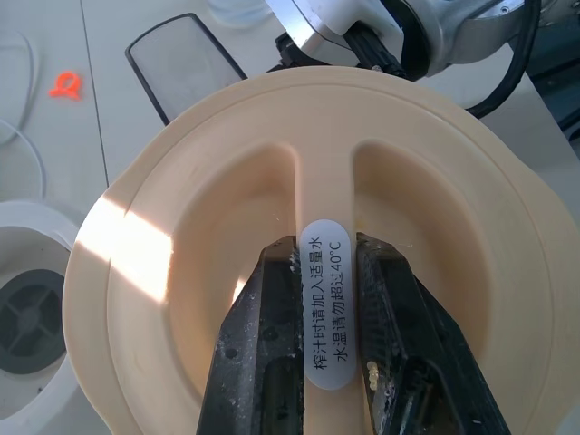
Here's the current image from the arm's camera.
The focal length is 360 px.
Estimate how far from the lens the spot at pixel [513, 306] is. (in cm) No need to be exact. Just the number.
9

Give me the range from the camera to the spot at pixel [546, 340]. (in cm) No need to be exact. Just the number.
9

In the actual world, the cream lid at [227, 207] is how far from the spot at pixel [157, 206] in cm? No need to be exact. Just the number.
2

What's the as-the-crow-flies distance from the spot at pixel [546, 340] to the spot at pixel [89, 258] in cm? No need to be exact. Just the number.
12

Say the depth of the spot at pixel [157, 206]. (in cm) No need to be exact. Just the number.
10

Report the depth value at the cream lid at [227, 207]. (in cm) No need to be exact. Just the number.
12

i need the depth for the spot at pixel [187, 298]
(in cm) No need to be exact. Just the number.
11

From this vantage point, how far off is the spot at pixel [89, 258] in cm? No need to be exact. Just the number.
10

